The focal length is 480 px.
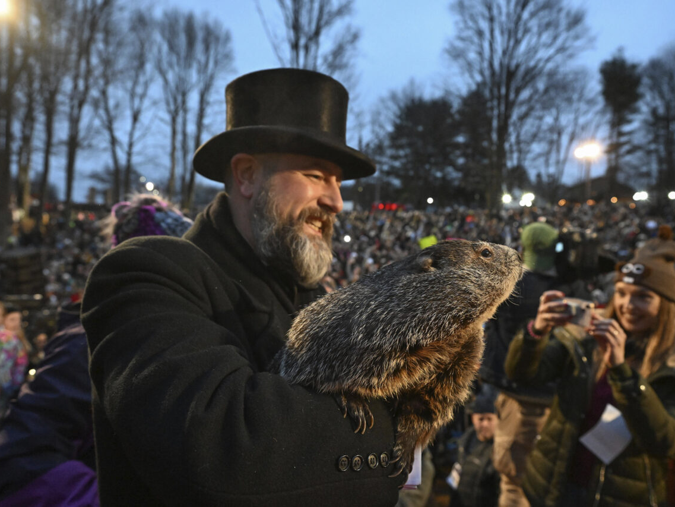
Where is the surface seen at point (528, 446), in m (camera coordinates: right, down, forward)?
(1.52, 1.53, 3.78)

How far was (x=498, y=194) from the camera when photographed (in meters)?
14.7

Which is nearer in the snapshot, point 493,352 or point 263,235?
point 263,235

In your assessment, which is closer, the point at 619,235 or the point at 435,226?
the point at 435,226

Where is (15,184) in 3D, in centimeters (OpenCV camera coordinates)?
(-2456, -526, 3732)

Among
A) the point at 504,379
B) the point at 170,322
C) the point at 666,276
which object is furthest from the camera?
the point at 504,379

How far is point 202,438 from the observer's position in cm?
104

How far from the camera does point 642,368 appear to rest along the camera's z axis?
9.61ft

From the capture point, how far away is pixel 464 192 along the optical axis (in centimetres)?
980

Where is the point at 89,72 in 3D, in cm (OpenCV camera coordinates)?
(-1217, -891, 2396)

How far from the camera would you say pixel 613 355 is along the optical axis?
255 cm

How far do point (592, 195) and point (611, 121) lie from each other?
767 centimetres

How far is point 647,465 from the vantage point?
8.94 ft

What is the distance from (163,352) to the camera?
3.73 feet

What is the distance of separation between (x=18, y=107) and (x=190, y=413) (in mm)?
23889

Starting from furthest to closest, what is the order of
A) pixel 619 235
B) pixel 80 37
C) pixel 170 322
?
1. pixel 80 37
2. pixel 619 235
3. pixel 170 322

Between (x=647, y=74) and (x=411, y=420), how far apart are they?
50.5 m

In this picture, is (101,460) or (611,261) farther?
(611,261)

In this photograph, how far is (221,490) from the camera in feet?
3.45

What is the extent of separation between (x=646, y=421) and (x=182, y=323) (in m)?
2.52

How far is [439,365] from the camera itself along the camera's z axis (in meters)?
1.30

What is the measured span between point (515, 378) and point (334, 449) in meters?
2.44

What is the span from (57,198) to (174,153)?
117 feet
